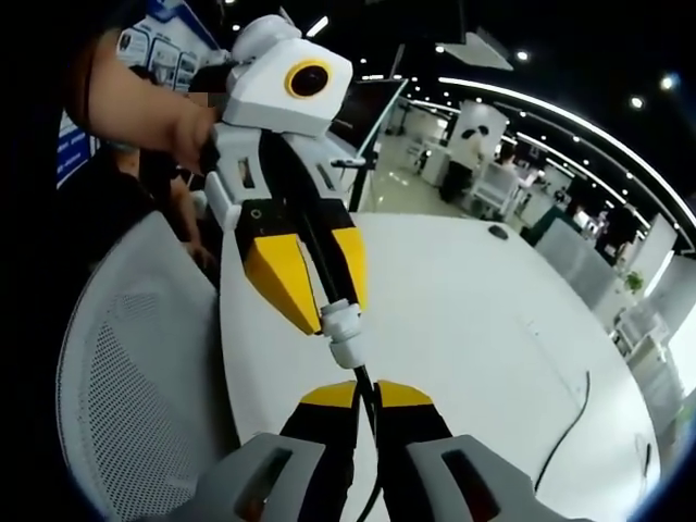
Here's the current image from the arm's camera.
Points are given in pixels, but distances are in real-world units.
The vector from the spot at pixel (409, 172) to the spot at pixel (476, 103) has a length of 2.72 m.
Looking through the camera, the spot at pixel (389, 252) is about 0.52 m away.
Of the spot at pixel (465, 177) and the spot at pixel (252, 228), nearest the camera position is the spot at pixel (252, 228).
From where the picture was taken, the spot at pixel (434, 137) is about 4.67 m away.
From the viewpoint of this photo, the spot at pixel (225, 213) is 0.09 m away.
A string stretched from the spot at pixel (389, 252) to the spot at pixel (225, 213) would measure 0.44 m.
